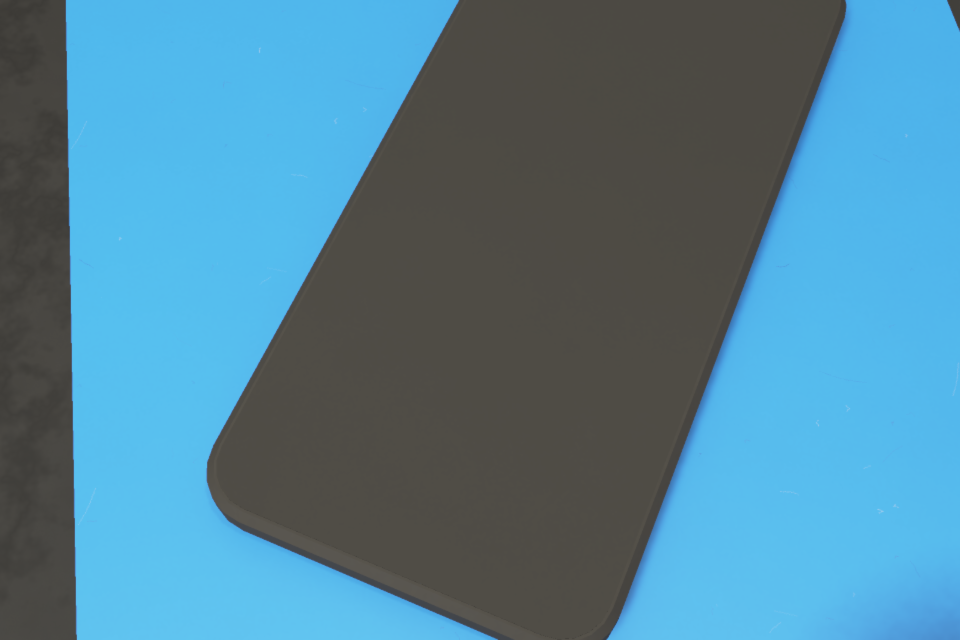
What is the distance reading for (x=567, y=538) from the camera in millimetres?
211

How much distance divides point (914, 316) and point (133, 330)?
0.146 m

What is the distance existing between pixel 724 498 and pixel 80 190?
0.136 meters

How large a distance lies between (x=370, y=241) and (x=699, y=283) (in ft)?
0.200

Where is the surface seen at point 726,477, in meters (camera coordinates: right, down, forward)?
(0.043, 0.028, 0.224)

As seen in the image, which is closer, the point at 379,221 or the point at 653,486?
the point at 653,486

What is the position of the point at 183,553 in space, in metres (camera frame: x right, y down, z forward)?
(-0.051, 0.040, 0.217)

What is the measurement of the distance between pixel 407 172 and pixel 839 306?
85 mm

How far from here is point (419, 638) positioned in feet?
0.693

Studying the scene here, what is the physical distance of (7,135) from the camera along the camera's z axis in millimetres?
796

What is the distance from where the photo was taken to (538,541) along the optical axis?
0.690 feet

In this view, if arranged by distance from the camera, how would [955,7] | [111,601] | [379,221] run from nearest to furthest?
[111,601], [379,221], [955,7]

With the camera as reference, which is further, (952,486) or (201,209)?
(201,209)

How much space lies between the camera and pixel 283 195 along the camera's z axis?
0.250 metres

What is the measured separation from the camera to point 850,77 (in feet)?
0.863

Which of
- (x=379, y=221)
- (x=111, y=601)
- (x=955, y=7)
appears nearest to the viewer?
(x=111, y=601)

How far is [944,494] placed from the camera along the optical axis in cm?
22.3

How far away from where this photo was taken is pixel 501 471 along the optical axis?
0.708 ft

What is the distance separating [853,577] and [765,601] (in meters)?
0.016

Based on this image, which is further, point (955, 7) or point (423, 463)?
point (955, 7)

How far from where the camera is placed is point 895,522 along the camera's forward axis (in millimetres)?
221

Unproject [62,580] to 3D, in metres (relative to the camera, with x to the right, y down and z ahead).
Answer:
(-0.220, 0.137, 0.671)

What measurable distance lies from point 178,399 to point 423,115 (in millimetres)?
72
